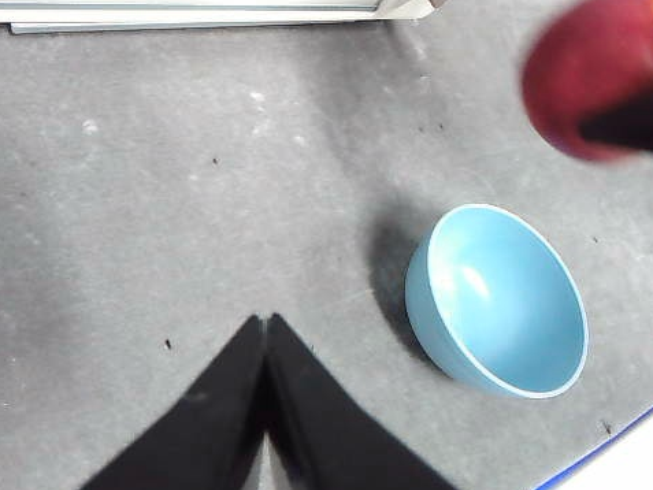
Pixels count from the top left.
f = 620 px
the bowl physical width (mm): 119
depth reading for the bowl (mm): 431
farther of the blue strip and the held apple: blue strip
